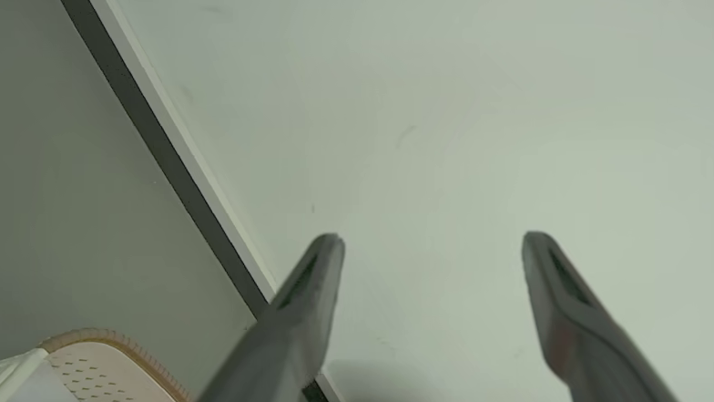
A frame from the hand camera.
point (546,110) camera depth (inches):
20.8
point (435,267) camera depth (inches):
26.8
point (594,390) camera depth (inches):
2.6
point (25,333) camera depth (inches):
19.3
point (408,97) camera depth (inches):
22.3
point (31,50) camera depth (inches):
22.3
